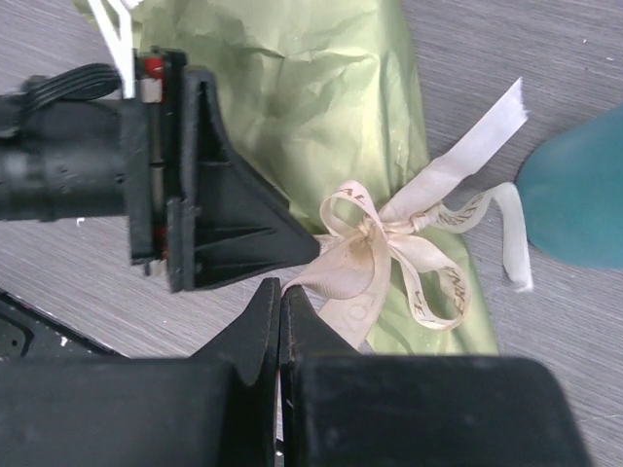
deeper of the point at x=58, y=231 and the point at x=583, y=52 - the point at x=58, y=231
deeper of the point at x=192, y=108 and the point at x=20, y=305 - the point at x=20, y=305
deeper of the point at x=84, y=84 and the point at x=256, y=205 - the point at x=256, y=205
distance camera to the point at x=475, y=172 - 33 cm
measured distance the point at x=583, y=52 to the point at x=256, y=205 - 28 cm
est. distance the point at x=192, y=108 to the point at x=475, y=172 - 24 cm
